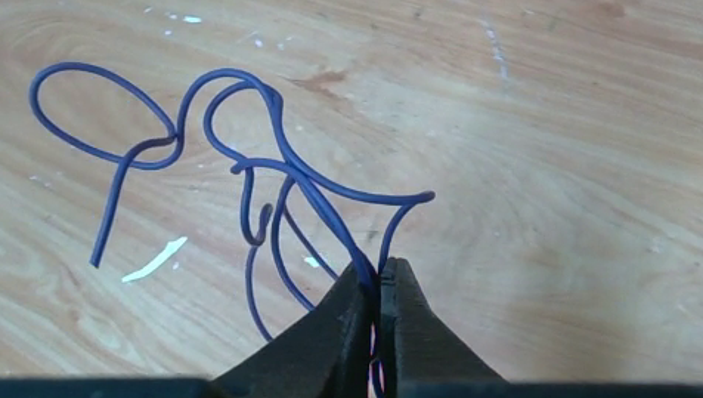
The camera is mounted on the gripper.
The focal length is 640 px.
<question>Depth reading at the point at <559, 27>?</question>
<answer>0.221 meters.</answer>
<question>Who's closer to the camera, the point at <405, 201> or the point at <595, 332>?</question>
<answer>The point at <595, 332>.</answer>
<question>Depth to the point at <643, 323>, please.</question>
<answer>0.192 meters.</answer>
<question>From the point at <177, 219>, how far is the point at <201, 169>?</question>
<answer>0.023 meters.</answer>
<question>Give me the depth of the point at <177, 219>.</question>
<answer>0.269 meters.</answer>
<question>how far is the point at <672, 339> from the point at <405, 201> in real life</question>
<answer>0.100 meters.</answer>
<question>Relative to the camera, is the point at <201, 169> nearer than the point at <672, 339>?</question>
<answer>No.</answer>
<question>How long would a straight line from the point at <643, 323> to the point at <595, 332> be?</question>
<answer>0.015 meters.</answer>
